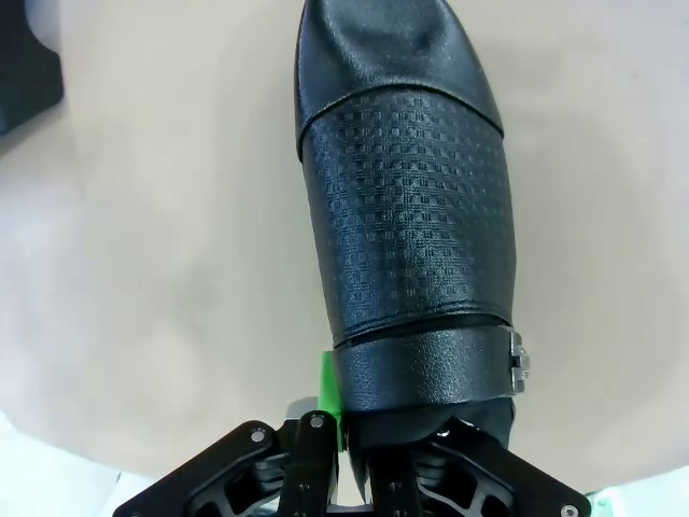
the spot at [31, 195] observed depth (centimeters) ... 25.3
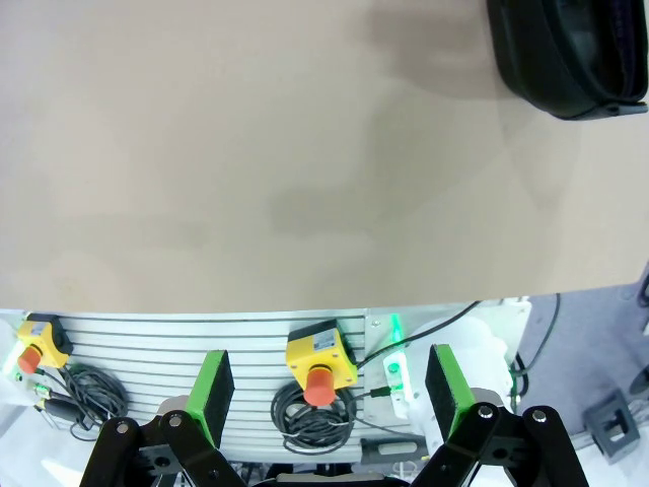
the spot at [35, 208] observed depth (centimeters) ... 25.6
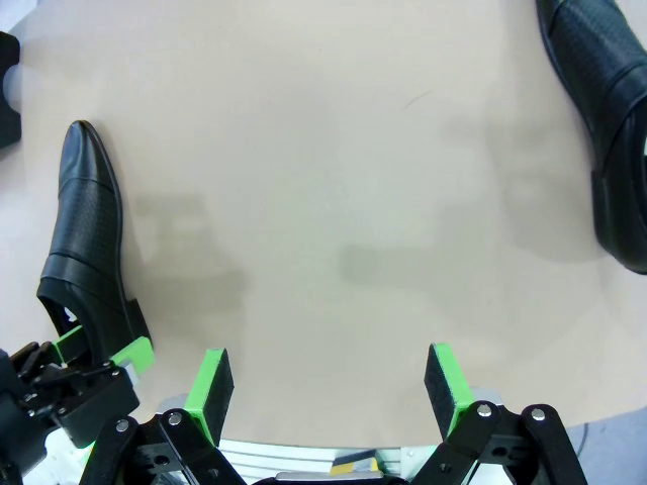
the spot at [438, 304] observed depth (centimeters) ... 29.2
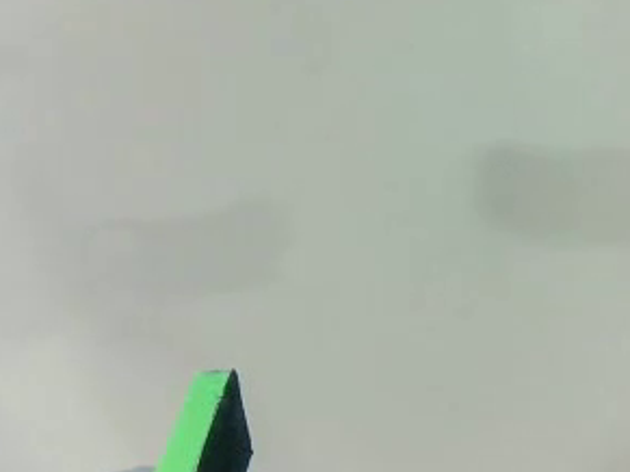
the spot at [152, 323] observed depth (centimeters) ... 37.2
